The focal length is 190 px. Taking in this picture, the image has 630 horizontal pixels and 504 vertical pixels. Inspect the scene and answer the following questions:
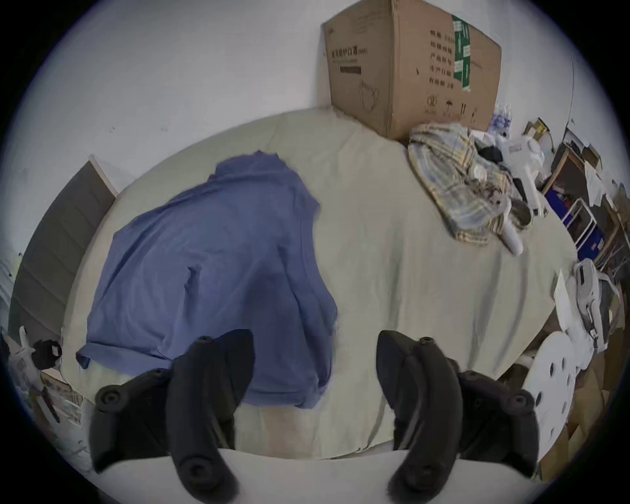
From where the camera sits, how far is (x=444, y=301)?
0.654ft

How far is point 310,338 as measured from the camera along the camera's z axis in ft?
0.65

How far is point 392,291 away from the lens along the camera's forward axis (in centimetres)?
21.9

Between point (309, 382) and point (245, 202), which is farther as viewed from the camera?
point (245, 202)

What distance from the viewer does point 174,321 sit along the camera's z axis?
0.22 metres

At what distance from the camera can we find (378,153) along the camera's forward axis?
415mm

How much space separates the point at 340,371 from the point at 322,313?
2.81 inches

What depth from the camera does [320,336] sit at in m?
0.20

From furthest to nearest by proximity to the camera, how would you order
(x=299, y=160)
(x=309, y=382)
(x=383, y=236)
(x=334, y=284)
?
(x=299, y=160) > (x=383, y=236) > (x=334, y=284) > (x=309, y=382)

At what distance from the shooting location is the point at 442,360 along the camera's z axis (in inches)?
2.29

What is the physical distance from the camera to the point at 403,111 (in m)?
0.40

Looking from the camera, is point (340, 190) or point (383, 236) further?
point (340, 190)

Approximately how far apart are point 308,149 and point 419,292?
1.453 feet

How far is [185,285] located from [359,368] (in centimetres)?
28.3

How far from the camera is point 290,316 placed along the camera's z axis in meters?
0.21

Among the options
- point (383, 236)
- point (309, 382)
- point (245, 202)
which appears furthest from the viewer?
point (245, 202)

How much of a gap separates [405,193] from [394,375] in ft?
1.07

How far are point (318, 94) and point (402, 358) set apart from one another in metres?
1.13

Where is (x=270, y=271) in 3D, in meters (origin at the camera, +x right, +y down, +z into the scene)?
(-0.062, 0.027, 0.254)

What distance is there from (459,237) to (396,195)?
13.7 centimetres

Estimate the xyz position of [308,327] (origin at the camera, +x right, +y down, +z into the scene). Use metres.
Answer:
(-0.008, 0.088, 0.205)

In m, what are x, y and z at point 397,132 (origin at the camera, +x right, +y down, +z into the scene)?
(0.252, -0.364, 0.455)

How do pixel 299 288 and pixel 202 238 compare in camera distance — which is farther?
pixel 202 238
